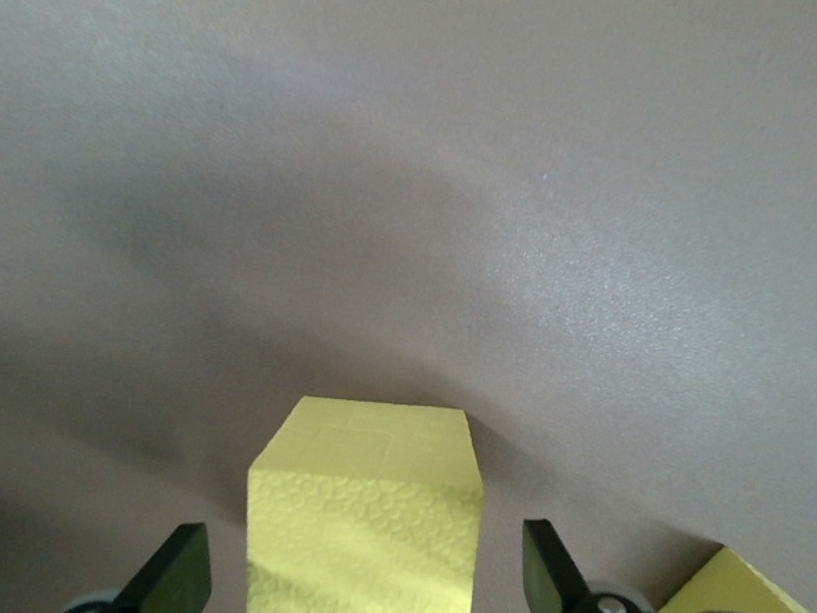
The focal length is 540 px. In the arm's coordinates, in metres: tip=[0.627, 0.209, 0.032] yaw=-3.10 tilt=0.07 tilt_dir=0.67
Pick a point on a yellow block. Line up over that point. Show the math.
Yellow block: at (366, 489)
Where the gripper would land: (366, 528)
Gap right in the image: about 0.003 m
Gap up in the image: about 0.025 m
Image right, in the arm's axes = (cos(yaw), sin(yaw)) = (cos(-3.10), sin(-3.10)) = (-0.999, -0.042)
Image up, in the arm's axes = (-sin(yaw), cos(yaw)) = (0.042, -0.999)
Move = gap right * image right + gap up * image up = 0.003 * (-0.999, -0.042) + 0.025 * (0.042, -0.999) = (-0.002, -0.025) m
Target = tip + move = (0.627, 0.209) + (-0.002, -0.025) = (0.625, 0.184) m
Distance to move = sqrt((-0.002)^2 + (-0.025)^2) = 0.025 m
Lined up already (within 0.02 m)? 0.025 >= 0.02, so no
